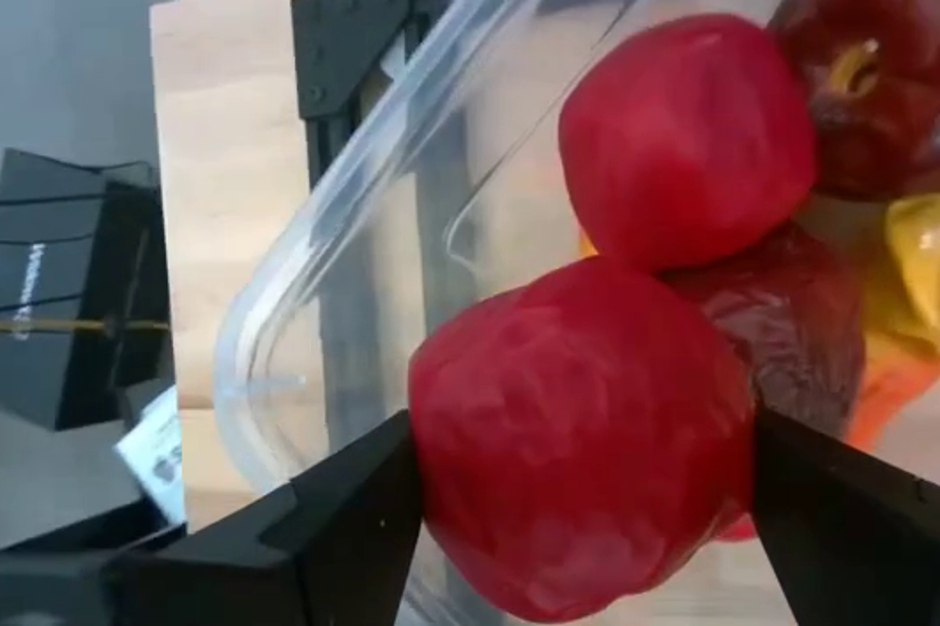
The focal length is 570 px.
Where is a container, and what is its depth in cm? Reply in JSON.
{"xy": [435, 221], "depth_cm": 29.1}
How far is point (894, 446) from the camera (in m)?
0.247
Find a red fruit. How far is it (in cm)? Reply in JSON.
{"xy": [580, 395], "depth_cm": 8.6}
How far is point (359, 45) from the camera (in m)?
0.276
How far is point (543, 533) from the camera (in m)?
0.088
